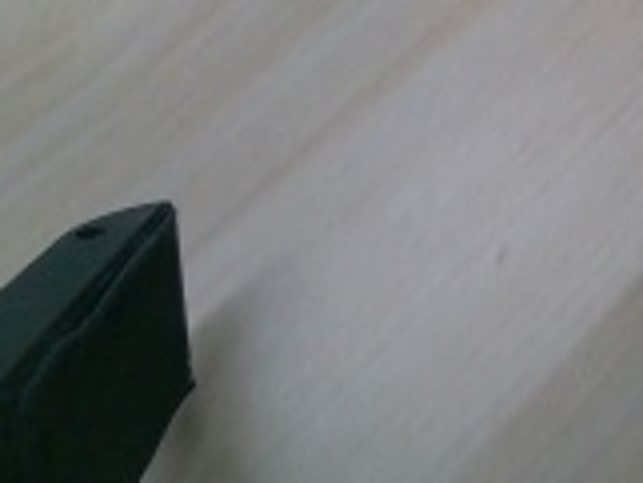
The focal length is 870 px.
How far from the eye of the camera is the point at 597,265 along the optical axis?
0.116 metres

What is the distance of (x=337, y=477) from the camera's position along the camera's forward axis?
108 millimetres

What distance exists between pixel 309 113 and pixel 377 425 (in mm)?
46

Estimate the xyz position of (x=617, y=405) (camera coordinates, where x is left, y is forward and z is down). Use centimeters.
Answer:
(-3.8, 10.8, 2.1)

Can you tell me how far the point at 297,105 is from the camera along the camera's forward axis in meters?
0.129

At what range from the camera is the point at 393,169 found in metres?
0.123

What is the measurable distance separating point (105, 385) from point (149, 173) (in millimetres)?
54

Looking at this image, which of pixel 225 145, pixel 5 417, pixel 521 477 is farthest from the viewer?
pixel 225 145

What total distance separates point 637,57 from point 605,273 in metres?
0.036

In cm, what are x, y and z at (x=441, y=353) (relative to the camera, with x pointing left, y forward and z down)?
(-1.6, 11.3, 1.4)

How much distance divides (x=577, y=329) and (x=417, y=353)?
0.070ft

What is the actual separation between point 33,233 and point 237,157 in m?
0.029

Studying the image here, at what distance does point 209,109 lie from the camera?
0.129 meters

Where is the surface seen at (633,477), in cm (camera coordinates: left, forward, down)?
(-3.9, 10.5, 2.9)

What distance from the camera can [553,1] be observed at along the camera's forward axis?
133 mm

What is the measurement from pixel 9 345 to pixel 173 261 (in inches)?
1.03

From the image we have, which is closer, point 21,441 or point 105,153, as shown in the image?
point 21,441

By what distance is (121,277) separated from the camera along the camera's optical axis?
0.081 m

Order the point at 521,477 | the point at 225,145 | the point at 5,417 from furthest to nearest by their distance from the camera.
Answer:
the point at 225,145 > the point at 521,477 > the point at 5,417

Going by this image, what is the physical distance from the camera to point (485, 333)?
4.45 inches

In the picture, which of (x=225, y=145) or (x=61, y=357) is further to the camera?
(x=225, y=145)

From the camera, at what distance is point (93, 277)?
7.8 cm

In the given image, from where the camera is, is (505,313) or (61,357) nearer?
(61,357)
